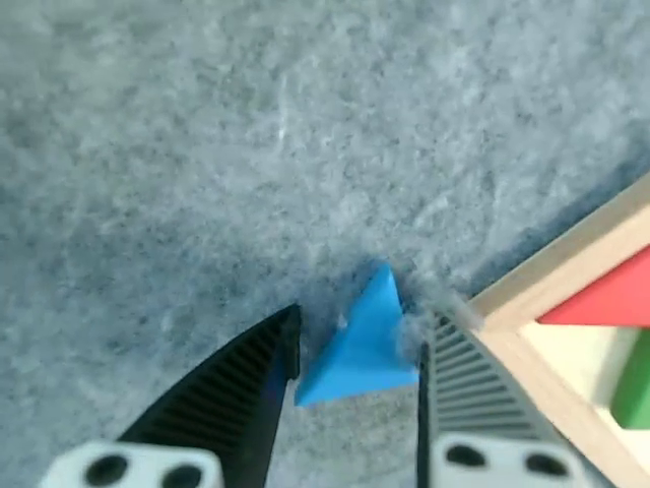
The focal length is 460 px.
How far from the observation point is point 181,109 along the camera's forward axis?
97 millimetres

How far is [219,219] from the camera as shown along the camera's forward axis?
10.9 cm

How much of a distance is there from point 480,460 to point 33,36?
11.4 cm

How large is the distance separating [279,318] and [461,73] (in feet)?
0.23

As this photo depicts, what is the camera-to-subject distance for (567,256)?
4.15 inches

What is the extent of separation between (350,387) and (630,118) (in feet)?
0.30

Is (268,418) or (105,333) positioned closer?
(268,418)

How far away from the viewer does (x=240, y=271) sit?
115mm

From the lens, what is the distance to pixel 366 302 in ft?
0.36

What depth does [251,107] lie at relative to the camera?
0.10 m

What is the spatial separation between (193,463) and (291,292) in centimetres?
5.2

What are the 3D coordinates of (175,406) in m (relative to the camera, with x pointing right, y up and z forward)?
(-0.029, -0.031, 0.088)

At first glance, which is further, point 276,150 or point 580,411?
point 580,411

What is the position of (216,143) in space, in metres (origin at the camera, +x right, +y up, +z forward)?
(-0.024, 0.022, 0.101)

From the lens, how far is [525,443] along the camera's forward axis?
0.246 ft

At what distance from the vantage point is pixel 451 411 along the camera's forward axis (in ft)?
0.28

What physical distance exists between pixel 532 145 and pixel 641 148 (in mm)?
24

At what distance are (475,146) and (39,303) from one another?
0.12 meters

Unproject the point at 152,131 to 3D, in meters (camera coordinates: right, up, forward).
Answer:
(-0.037, 0.024, 0.099)

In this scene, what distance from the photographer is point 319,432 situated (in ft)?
0.47

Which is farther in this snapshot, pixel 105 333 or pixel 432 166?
pixel 105 333
